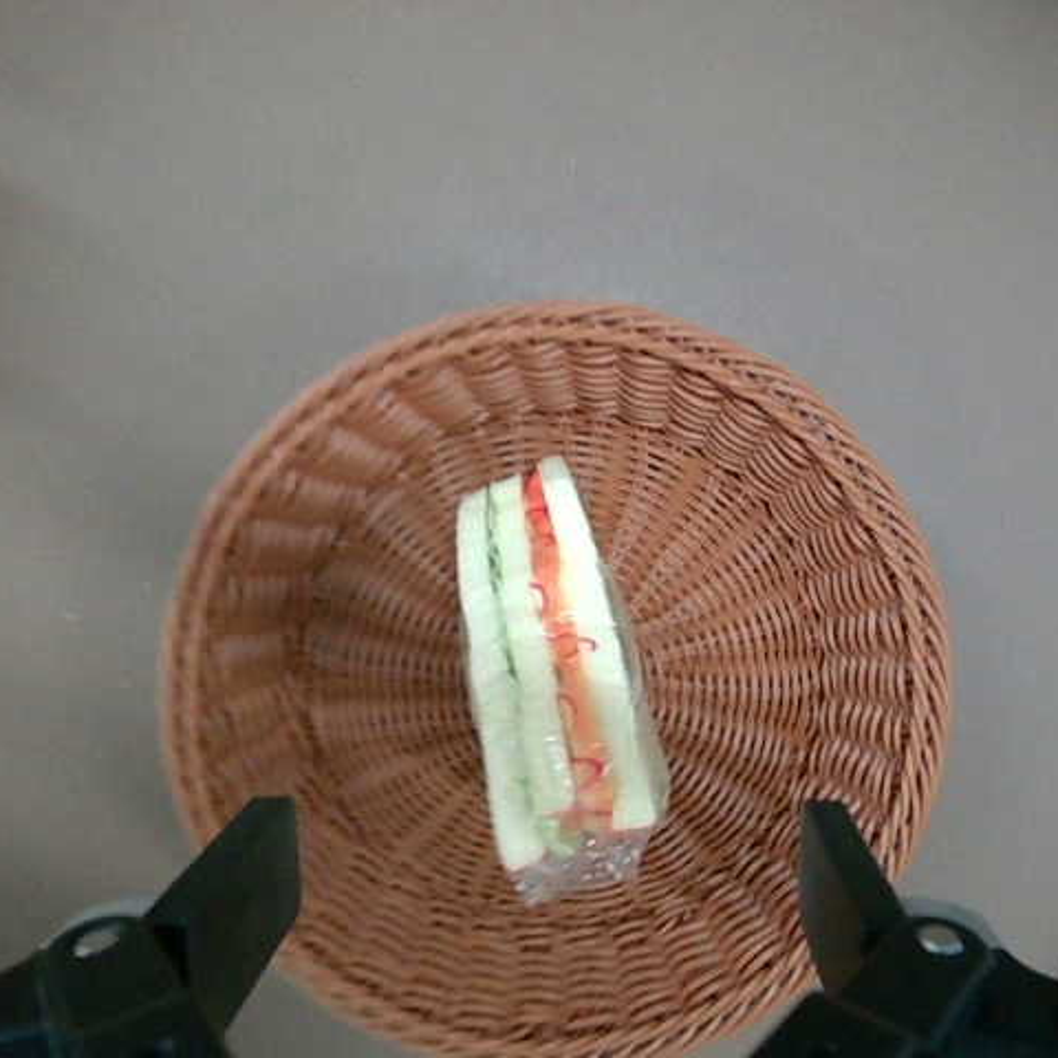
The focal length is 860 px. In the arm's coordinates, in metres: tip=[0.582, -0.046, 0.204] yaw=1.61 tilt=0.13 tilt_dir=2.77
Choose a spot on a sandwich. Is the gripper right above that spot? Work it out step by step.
Sandwich: pixel (552, 664)
Going straight down, the gripper lands at: (561, 698)
Error right in the picture ≈ -0.003 m
Error up in the picture ≈ 0.009 m
Picture right, in the arm's axes = (cos(yaw), sin(yaw)) = (cos(1.61), sin(1.61)) = (-0.039, 0.999)
Picture up, in the arm's axes = (-sin(yaw), cos(yaw)) = (-0.999, -0.039)
Move = error right × picture right + error up × picture up = -0.003 × (-0.039, 0.999) + 0.009 × (-0.999, -0.039) = (-0.009, -0.003) m
Target = tip + move = (0.582, -0.046) + (-0.009, -0.003) = (0.573, -0.049) m
Distance to move = √((-0.009)² + (-0.003)²) = 0.009 m
Lined up (within 0.02 m)? 0.009 < 0.02, so yes
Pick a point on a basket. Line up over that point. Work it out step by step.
Basket: pixel (790, 552)
Going straight down, the gripper lands at: (561, 698)
Error right in the picture ≈ 0.097 m
Error up in the picture ≈ 0.037 m
Picture right, in the arm's axes = (cos(yaw), sin(yaw)) = (cos(1.61), sin(1.61)) = (-0.039, 0.999)
Picture up, in the arm's axes = (-sin(yaw), cos(yaw)) = (-0.999, -0.039)
Move = error right × picture right + error up × picture up = 0.097 × (-0.039, 0.999) + 0.037 × (-0.999, -0.039) = (-0.041, 0.095) m
Target = tip + move = (0.582, -0.046) + (-0.041, 0.095) = (0.541, 0.049) m
Distance to move = √((-0.041)² + 0.095²) = 0.103 m
Lined up to begin with (within 0.02 m)? 0.103 ≥ 0.02, so no
